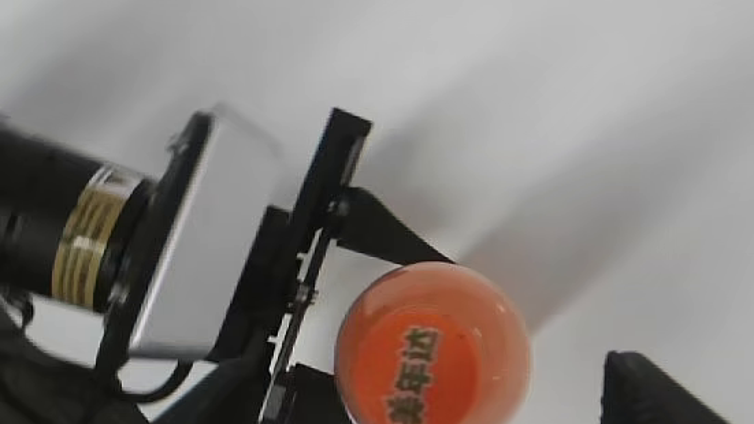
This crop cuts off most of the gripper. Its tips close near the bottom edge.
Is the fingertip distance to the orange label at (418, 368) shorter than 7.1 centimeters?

Yes.

